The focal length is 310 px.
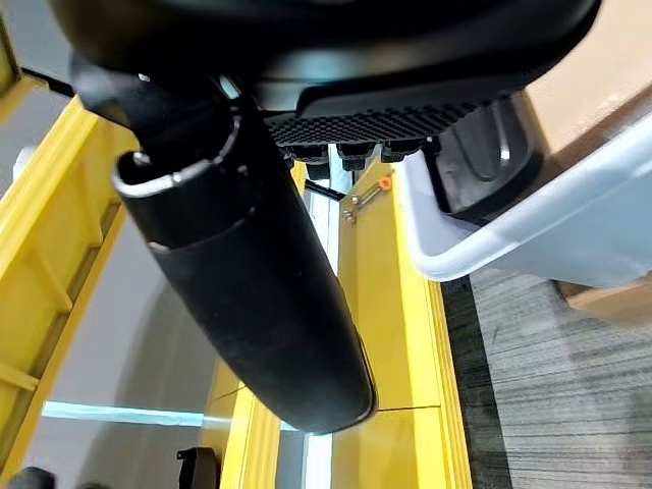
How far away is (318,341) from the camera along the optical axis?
7.7 centimetres

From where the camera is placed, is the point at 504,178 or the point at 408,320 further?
the point at 408,320

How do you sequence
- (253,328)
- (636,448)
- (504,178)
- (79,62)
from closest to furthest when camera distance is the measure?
(79,62), (253,328), (504,178), (636,448)

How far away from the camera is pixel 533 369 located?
2.260ft

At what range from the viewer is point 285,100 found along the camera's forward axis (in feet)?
0.200

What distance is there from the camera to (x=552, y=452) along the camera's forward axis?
0.617 meters

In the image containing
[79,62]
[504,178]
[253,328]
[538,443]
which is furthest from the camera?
[538,443]

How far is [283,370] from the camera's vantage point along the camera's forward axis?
0.078 meters

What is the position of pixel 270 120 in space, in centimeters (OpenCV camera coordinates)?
(-1.1, -2.9, 6.8)

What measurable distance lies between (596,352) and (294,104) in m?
0.793

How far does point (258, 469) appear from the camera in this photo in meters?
0.442

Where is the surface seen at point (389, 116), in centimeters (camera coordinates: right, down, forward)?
(1.5, -3.0, 6.7)

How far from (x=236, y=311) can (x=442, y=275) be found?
13.55 inches

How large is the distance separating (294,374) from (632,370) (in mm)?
751

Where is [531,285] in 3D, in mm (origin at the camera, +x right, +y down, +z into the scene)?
(502, 81, 738)

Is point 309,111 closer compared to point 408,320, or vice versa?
point 309,111

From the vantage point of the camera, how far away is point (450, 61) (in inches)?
2.04

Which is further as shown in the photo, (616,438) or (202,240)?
(616,438)

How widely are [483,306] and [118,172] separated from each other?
92.7 centimetres

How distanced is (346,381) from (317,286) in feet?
0.108

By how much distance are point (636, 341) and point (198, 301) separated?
0.779 m

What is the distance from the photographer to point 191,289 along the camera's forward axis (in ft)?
0.214

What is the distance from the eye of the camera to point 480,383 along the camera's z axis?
0.787 m
